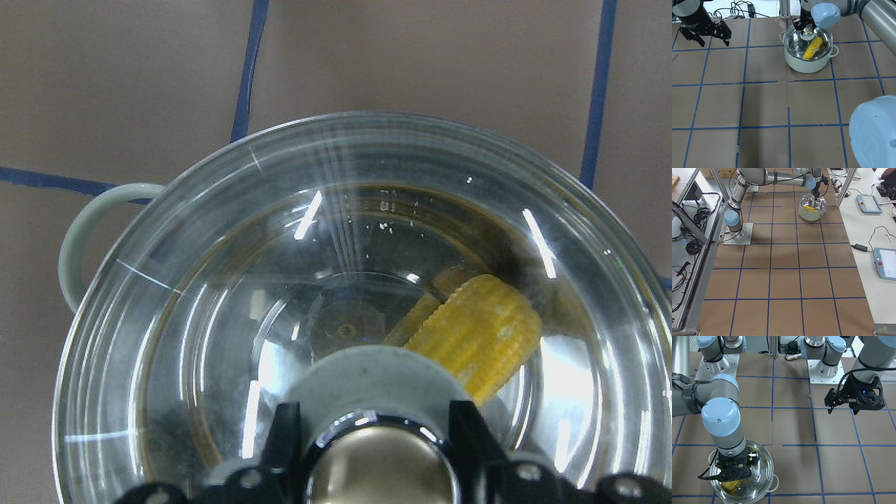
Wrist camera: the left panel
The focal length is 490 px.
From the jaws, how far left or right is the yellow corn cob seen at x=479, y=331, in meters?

I'd say 0.057 m right.

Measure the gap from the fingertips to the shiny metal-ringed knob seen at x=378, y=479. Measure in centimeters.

Estimated at 3.0 cm.

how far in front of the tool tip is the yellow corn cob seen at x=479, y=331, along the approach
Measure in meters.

Approximately 0.082 m.

